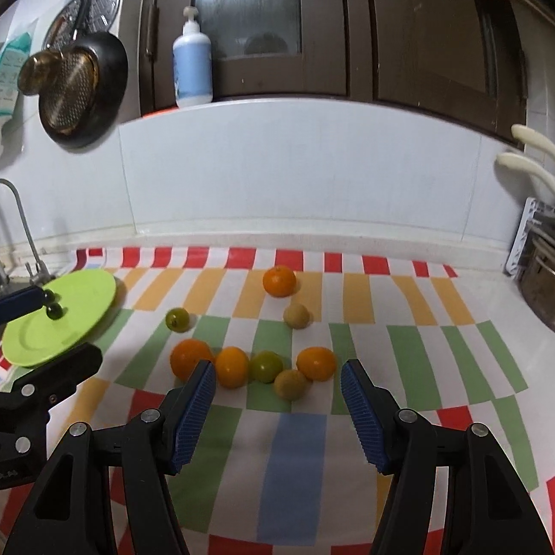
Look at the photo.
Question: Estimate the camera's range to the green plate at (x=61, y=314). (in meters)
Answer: 0.292 meters.

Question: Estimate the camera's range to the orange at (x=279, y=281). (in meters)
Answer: 0.321 meters.

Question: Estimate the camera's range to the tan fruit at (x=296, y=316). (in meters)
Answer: 0.278 meters.

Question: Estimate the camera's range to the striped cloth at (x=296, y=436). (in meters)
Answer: 0.184 meters.

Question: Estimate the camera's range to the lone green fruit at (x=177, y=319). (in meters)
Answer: 0.271 meters.

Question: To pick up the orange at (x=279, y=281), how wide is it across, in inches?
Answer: 1.8 inches.

